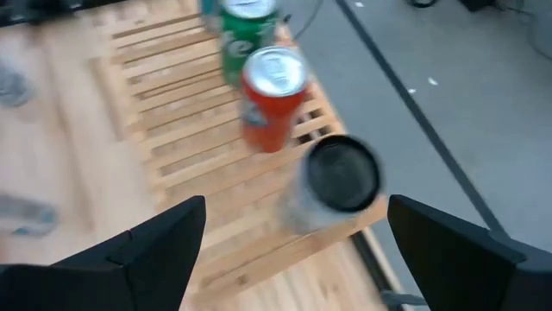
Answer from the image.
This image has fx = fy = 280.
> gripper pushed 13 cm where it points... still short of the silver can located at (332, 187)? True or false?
false
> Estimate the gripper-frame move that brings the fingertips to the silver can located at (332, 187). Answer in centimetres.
2.7 cm right, then 2.7 cm down, then 7.0 cm forward
